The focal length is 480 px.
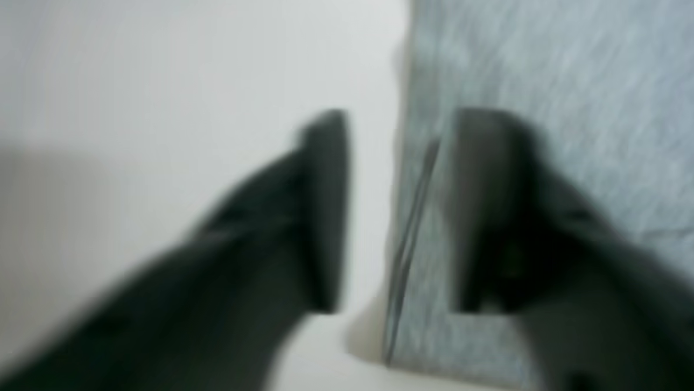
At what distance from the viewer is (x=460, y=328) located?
0.243 m

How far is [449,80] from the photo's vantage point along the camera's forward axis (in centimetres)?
26.0

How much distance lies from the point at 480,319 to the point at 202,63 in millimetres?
220

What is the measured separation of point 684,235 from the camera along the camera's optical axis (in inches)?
8.65

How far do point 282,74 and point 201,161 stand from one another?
0.227ft

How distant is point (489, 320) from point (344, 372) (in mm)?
81

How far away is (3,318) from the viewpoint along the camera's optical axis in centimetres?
31.3

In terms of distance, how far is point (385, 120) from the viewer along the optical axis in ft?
0.875

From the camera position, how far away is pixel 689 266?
0.712 feet

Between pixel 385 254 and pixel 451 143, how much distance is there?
2.76 inches

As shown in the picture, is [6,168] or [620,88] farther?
[6,168]

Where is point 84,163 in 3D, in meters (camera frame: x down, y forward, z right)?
(-0.020, 0.312, -0.157)

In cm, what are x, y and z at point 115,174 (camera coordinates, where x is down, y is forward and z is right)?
(-1.4, 30.6, -13.6)

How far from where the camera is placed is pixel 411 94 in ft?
0.869

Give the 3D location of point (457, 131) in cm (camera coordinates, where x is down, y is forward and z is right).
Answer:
(-3.5, 25.4, 6.1)

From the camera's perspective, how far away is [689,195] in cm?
22.2

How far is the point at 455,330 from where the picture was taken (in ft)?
0.799

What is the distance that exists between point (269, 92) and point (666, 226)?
0.230 meters
